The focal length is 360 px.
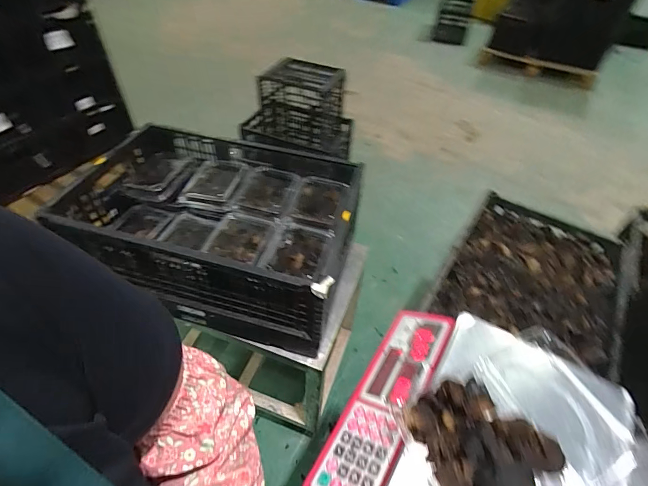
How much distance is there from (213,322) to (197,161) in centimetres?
45.5

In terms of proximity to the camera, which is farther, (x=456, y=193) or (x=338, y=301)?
(x=456, y=193)

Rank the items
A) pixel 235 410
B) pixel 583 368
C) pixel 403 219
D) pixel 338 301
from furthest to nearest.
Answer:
pixel 403 219 → pixel 338 301 → pixel 583 368 → pixel 235 410

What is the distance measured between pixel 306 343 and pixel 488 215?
2.031 ft

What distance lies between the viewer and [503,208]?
101.8 cm

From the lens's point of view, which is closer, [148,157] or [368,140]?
[148,157]

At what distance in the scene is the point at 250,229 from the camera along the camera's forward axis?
32.63 inches

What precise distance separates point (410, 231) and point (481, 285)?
1082 millimetres

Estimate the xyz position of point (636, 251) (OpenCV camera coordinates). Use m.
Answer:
(0.752, 0.020, 0.878)

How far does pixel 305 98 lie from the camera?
2.012 meters

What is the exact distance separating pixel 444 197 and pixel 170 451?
6.519ft

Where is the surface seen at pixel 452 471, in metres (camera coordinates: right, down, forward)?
(0.133, 0.236, 0.377)

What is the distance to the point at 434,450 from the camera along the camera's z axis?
39.3 cm

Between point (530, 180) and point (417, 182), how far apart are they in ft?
1.999

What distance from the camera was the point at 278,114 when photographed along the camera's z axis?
2158 millimetres

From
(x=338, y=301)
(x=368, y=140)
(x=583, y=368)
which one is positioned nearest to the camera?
(x=583, y=368)

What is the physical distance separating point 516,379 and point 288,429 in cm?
96.8

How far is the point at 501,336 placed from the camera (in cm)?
49.5

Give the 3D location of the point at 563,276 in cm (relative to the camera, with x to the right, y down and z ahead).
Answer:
(56.4, 7.8, 85.8)

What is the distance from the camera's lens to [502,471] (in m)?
0.345

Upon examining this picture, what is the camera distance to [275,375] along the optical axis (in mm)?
1332

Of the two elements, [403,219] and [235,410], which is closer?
[235,410]

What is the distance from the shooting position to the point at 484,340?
494 mm
